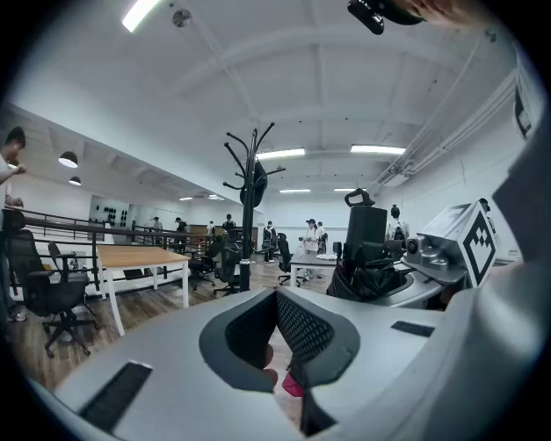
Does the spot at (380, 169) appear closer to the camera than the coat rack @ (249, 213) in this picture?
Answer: No.
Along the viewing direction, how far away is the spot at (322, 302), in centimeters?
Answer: 7.5 cm or so.
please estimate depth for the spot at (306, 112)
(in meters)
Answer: 2.330 m, roughly.
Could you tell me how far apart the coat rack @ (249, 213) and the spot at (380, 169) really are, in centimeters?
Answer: Around 516.4 cm, point to point.
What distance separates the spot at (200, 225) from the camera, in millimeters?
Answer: Maybe 5804 mm.
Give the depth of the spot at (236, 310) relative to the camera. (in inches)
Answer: Maybe 2.7 in.
